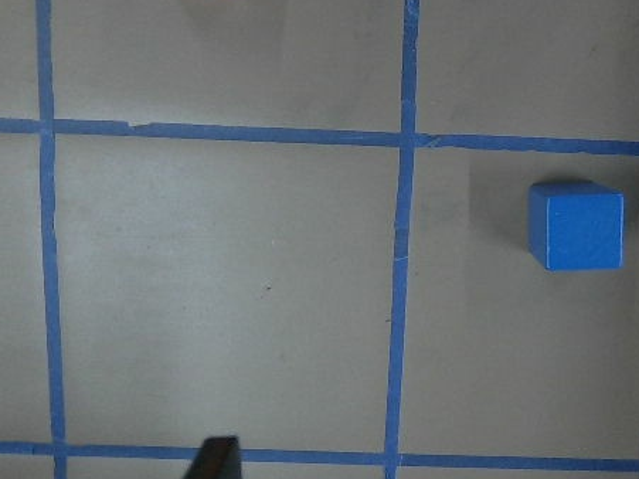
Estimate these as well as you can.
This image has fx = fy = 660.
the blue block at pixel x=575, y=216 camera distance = 0.411 meters
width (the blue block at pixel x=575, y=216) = 0.060 meters
